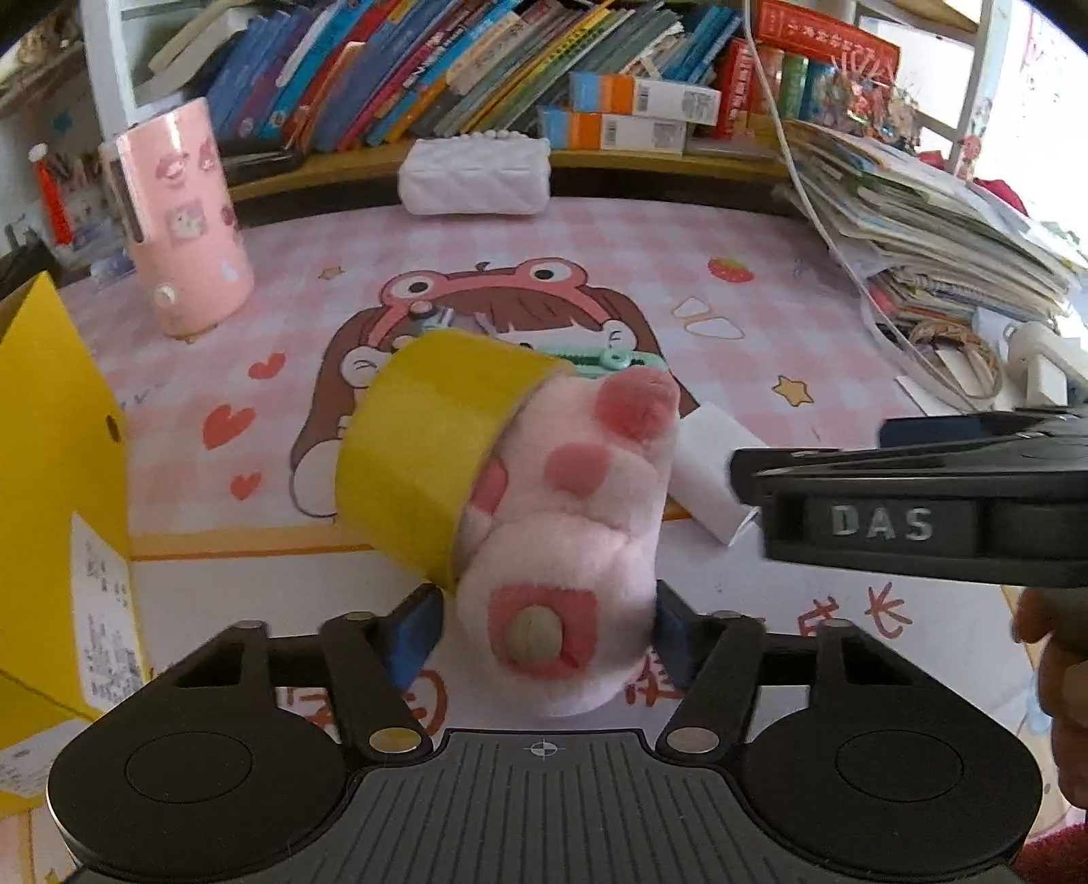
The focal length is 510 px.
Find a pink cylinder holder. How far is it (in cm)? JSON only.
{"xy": [187, 249], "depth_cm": 24.8}
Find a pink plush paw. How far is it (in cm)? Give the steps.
Position in the image: (636, 403)
Edges: (597, 393), (676, 413)
Span in pixels = sqrt((676 - 597)^2 + (413 - 393)^2) = 81 px
Real span ≈ 2.0 cm
Distance = focal length * real span / span in pixels = 510 * 2.0 / 81 = 12.6 cm
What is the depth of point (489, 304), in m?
0.308
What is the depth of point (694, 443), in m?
0.204
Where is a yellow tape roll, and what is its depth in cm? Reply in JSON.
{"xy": [432, 415], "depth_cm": 13.2}
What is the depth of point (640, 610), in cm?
12.1
